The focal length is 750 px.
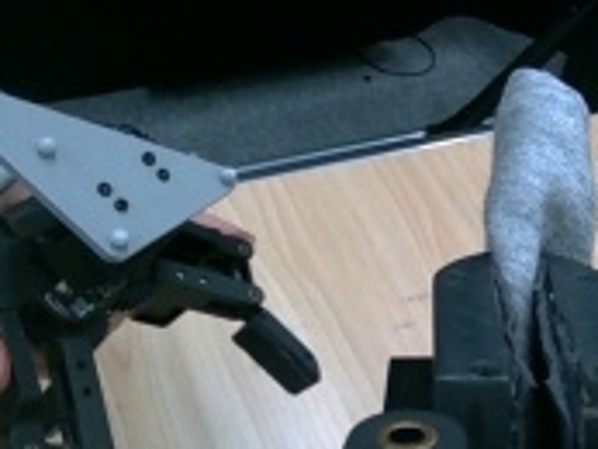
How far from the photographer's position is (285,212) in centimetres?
56.8

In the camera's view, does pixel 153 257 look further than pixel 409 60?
No

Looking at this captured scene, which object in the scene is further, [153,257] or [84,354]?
[153,257]

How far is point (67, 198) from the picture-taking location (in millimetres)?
246

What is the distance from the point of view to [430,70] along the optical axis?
175.3cm

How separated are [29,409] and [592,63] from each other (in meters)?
1.500

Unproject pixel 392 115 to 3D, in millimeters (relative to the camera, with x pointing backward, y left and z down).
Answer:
(-1626, -206, -234)

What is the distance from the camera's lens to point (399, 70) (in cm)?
174.7

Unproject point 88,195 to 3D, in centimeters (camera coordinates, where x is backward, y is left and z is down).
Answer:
(-25.0, 6.3, -0.9)

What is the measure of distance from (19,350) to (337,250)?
0.293 m

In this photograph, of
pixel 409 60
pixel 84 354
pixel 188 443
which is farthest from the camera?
pixel 409 60

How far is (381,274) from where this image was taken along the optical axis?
52.3 centimetres

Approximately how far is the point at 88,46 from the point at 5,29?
0.135 meters

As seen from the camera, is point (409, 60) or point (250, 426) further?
point (409, 60)

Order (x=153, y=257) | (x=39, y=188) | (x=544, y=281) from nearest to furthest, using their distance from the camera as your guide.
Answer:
1. (x=544, y=281)
2. (x=39, y=188)
3. (x=153, y=257)

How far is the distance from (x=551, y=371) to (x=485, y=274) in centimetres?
2.1

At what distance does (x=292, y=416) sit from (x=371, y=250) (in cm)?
14.7

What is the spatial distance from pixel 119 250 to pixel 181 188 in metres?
0.032

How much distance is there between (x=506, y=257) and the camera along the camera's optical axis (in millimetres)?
108

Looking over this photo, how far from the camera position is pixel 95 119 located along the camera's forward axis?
5.149 ft

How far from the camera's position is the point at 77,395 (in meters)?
0.276

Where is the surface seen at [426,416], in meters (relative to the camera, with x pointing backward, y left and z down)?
(-0.073, -0.013, 0.019)

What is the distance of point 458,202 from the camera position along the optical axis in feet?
1.901
